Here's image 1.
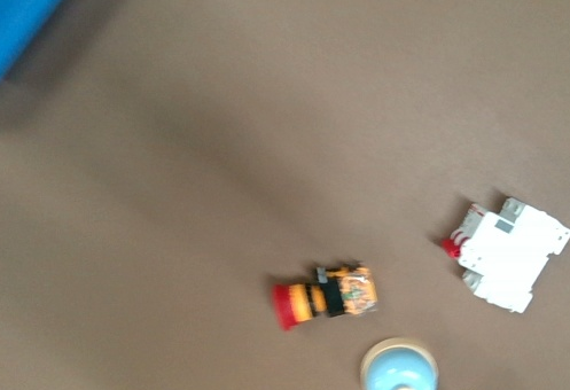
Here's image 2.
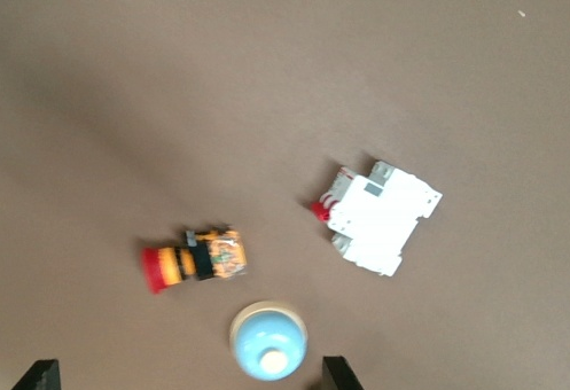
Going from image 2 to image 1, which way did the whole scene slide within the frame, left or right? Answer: right
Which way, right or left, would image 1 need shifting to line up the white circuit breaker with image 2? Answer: left
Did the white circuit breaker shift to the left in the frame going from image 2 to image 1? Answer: no
